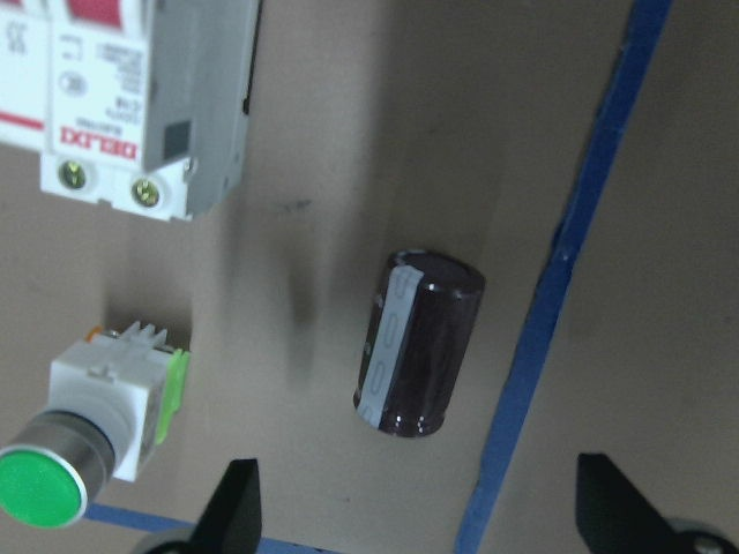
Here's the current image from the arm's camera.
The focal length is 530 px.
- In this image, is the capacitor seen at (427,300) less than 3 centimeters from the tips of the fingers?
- no
